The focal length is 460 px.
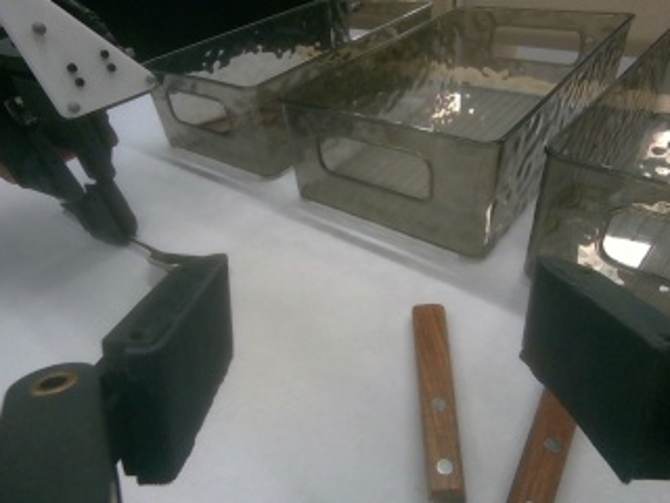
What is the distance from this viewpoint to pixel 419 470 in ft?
0.59

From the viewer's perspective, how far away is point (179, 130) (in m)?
0.42

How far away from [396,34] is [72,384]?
1.451ft

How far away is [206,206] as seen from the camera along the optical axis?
1.162ft

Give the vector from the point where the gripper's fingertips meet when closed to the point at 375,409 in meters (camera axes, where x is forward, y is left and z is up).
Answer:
(0.090, -0.009, -0.064)

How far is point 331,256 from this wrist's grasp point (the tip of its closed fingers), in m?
0.18

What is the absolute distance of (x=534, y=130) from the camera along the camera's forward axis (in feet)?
0.83

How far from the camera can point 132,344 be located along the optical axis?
0.06m

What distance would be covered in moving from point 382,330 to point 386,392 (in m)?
0.04

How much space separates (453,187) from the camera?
0.25 m

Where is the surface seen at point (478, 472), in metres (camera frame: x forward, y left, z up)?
(0.176, -0.056, -0.086)

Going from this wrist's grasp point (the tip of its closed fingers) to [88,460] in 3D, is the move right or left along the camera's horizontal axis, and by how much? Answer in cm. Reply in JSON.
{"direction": "left", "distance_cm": 3.6}

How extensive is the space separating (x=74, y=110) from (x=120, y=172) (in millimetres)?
191

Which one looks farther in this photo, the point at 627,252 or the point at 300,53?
the point at 300,53

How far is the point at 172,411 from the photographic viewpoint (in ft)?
0.22

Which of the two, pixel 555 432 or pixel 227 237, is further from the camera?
pixel 227 237

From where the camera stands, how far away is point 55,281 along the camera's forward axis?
30.2 cm

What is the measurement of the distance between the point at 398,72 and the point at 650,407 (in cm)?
38.3

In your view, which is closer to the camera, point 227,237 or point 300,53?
point 227,237

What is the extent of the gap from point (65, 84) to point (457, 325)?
0.769 ft

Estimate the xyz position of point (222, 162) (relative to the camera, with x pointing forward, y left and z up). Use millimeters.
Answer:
(405, 99, 79)

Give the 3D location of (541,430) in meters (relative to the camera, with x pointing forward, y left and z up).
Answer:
(0.175, -0.080, -0.069)

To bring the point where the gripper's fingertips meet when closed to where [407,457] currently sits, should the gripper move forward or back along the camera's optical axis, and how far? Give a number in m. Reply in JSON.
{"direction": "forward", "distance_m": 0.072}

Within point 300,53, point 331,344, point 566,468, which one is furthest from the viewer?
point 300,53

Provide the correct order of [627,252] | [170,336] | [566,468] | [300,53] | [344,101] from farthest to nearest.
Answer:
[300,53]
[344,101]
[627,252]
[566,468]
[170,336]

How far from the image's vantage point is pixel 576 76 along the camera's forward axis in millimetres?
283

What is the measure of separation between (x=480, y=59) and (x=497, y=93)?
4.0 centimetres
